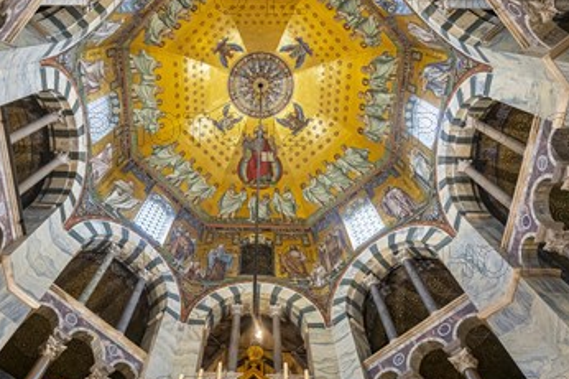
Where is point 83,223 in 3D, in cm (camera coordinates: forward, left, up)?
(1098, 397, -66)

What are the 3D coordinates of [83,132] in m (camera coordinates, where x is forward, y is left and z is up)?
(11.20, 4.07, 1.14)

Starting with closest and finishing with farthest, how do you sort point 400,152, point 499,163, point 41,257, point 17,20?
point 17,20 < point 41,257 < point 499,163 < point 400,152

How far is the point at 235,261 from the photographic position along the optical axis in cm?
1370

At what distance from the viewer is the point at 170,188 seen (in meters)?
14.0

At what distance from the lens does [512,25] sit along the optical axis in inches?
314

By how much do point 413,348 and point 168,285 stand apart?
16.9ft

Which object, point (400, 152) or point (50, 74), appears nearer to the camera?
point (50, 74)

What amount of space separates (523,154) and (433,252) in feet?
8.98

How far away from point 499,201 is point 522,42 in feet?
10.9

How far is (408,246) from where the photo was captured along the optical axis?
38.8 feet

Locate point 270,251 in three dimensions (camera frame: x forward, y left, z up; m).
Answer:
(14.01, 0.37, -1.50)

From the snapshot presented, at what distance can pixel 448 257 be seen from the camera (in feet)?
34.5

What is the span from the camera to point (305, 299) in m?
12.5

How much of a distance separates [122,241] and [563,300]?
811 centimetres

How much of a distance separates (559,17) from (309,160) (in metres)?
7.49

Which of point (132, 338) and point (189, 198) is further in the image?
point (189, 198)

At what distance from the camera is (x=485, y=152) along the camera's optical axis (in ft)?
36.3

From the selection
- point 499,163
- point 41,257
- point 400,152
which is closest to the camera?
point 41,257

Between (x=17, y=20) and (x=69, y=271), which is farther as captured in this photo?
(x=69, y=271)

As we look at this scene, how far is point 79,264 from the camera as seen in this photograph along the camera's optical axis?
1168 centimetres

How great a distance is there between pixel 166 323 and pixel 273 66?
6860mm

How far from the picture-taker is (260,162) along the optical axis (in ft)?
47.2
